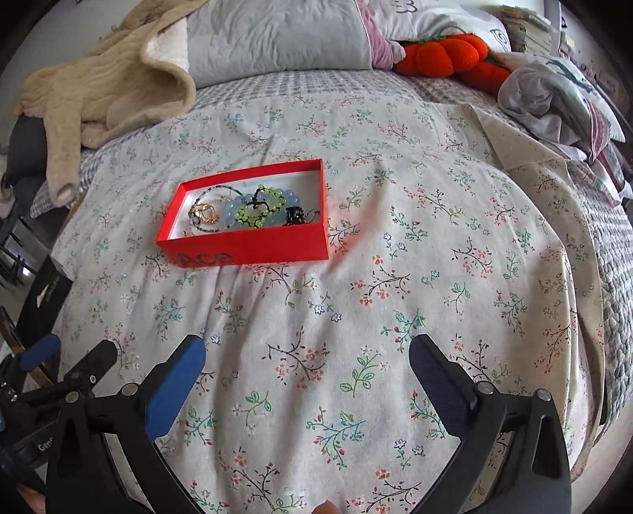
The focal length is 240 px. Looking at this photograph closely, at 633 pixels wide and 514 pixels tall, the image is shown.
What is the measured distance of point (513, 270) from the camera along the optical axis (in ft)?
0.688

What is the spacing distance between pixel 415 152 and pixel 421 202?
13.0cm

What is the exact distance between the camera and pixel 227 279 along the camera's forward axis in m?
0.252

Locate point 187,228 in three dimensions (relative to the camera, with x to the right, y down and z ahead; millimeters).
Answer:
(-140, -44, 252)

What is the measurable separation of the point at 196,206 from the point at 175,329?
0.461 ft

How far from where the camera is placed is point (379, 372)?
18.0cm

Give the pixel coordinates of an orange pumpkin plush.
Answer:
(447, 53)

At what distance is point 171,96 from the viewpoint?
1.541ft

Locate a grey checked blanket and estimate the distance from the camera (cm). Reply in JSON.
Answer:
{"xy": [300, 85], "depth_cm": 45.8}

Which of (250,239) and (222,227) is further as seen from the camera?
(222,227)

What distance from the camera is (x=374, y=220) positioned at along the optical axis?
260mm

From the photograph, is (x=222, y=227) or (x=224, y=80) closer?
(x=222, y=227)

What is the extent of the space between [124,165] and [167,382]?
0.660 meters

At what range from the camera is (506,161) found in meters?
0.305

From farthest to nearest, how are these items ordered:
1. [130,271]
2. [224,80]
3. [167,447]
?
[224,80] > [130,271] > [167,447]

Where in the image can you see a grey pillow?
[276, 35]

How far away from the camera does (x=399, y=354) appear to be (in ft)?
0.630

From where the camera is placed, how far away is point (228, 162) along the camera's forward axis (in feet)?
1.239

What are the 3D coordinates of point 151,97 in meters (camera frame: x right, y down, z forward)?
(-0.516, -0.555, 0.520)

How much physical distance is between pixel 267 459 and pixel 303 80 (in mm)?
733
